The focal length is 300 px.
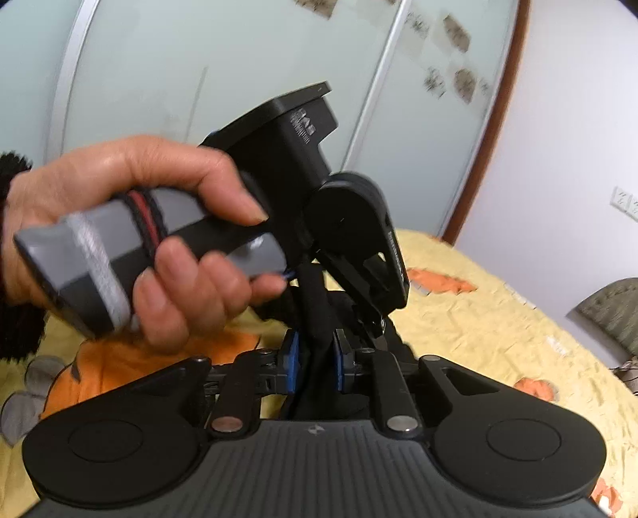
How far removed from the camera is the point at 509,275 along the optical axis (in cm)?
119.5

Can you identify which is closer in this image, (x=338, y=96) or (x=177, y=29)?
(x=177, y=29)

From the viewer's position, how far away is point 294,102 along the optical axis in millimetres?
126

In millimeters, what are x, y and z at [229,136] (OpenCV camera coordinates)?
(-42, -63, 128)

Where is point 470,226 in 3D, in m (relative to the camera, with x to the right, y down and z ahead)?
(0.770, -0.209, 1.355)

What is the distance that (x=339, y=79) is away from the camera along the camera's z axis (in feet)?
2.23

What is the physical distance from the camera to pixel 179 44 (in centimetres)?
43.4

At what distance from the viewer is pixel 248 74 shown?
1.817ft

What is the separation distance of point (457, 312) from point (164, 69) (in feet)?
2.30

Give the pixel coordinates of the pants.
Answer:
(315, 314)

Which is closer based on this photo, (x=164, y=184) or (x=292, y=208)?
(x=164, y=184)

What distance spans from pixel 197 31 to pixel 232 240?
23.91 inches

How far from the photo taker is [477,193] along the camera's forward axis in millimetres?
1313

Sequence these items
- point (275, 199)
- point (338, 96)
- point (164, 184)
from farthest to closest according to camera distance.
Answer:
point (338, 96) > point (275, 199) > point (164, 184)

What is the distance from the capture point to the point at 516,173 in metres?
1.14

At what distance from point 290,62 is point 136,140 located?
65.4 centimetres

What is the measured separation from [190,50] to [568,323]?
5.280 feet

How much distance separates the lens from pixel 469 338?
0.34 metres
